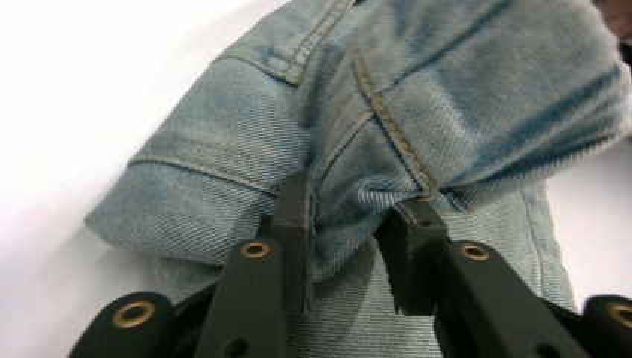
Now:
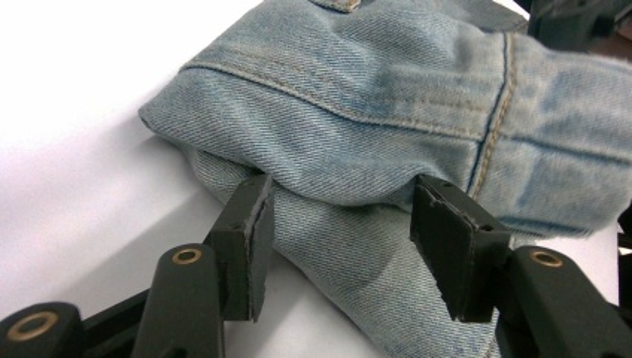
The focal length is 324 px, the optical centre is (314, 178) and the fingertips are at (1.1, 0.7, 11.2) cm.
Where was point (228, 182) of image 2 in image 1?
[192, 285]
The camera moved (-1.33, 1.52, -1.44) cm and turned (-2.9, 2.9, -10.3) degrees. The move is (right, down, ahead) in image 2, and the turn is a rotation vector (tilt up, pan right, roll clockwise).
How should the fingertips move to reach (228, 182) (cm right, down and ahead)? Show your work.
Same point in image 1: (192, 285)
Lens distortion: small
Corrected for the turn = (192, 285) rotated by (2.9, -2.9, 10.3) degrees = (159, 244)
Shift in x = 159 − 228 = -69 px
Pixels from centre = 159 − 314 = -155 px
Depth = (focal length × move right − pixels from centre × move ahead) ÷ shift = (324 × (-1.33) − (-155) × (-1.44)) ÷ (-69) = (-430.92 − 223.2) ÷ (-69) = -654.12 ÷ (-69) = 9.5 cm
Right of the camera = (x − centre x) × depth ÷ focal length = (228 − 314) × 9.5 ÷ 324 = -2.5 cm
Down from the camera = (y − centre y) × depth ÷ focal length = (182 − 178) × 9.5 ÷ 324 = 0.1 cm
From the fingertips = (right, down, depth) − fingertips = (-2.5, 0.1, 9.5) − (1.1, 0.7, 11.2) = (-3.6, -0.6, -1.7) cm
If I closed now, would that point be between the fingertips? maybe
